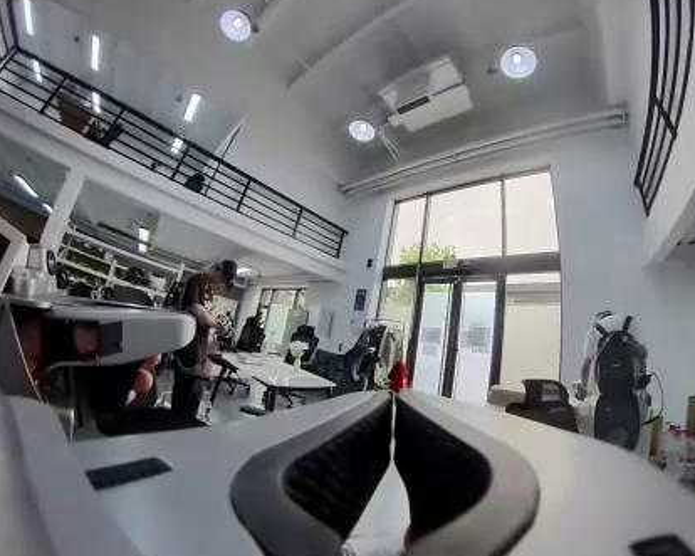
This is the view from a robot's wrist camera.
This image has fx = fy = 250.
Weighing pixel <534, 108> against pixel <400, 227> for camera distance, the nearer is pixel <534, 108>.
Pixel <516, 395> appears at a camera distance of 9 feet.
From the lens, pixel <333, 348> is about 18 feet away.
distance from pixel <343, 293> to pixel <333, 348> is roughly 4 feet
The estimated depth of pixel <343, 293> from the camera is 19 feet.
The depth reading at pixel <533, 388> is 4 feet.
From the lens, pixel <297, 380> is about 6 feet away.
